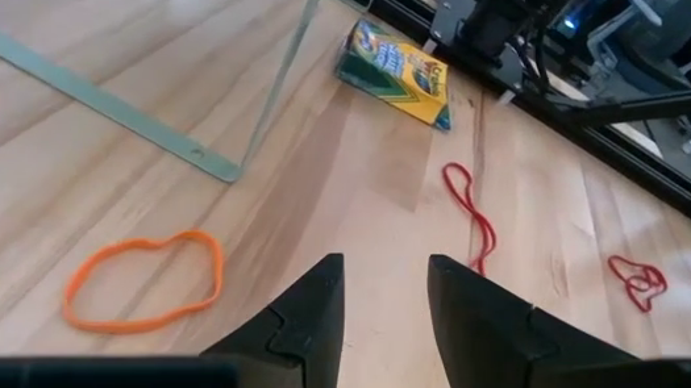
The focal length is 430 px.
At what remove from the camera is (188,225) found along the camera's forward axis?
216mm

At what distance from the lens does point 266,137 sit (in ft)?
0.926

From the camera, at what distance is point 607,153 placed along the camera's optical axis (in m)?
0.514

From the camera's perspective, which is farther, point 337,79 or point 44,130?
point 337,79

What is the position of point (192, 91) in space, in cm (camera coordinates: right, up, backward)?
(-9.9, 6.7, -27.9)

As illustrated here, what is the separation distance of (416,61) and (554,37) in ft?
11.326

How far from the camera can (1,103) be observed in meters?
0.213

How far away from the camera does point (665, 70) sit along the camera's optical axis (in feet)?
8.550

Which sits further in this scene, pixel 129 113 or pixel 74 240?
pixel 129 113

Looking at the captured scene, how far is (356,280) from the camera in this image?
24.1 cm

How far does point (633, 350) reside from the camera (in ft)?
1.032

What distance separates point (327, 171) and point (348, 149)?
3.3 centimetres

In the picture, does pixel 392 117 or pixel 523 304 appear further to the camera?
pixel 392 117

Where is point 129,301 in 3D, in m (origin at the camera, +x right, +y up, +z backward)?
(-0.092, -0.046, -0.181)

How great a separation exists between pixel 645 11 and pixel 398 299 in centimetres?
311.8

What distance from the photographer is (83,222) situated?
0.635ft

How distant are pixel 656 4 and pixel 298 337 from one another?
11.688ft

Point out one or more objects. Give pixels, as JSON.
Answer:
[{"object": "orange rubber band", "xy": [142, 282]}]
